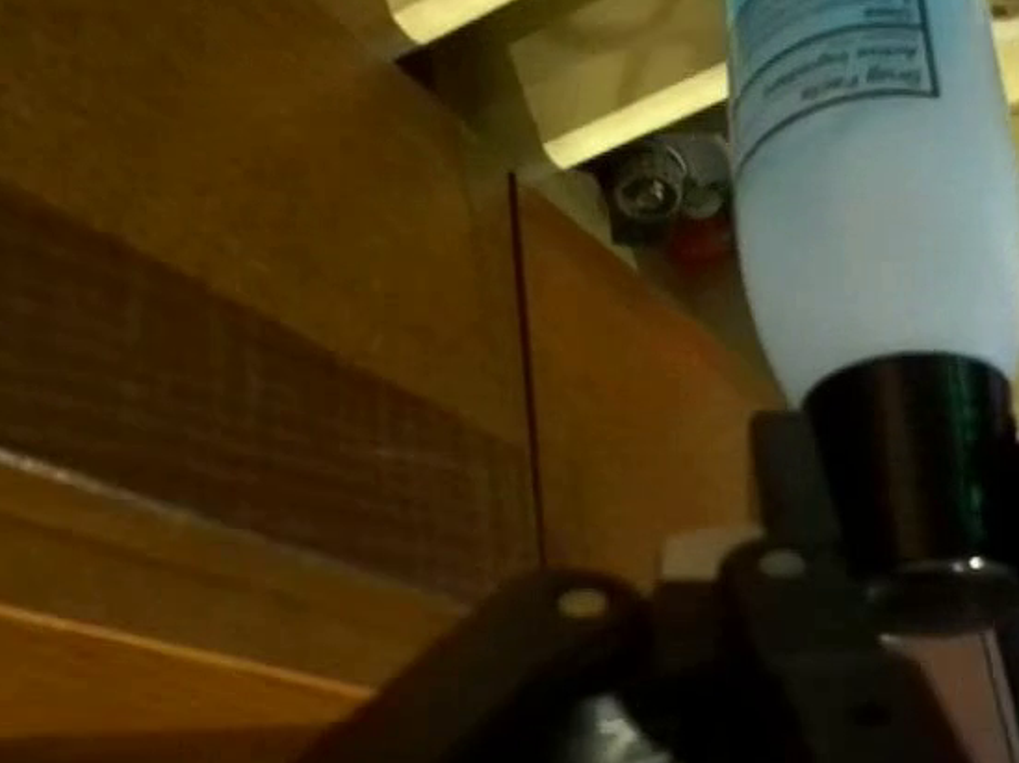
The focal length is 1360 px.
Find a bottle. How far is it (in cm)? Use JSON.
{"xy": [877, 162], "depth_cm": 16.9}
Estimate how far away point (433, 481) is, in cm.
26.4
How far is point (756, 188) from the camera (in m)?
0.176
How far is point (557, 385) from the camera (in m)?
0.320
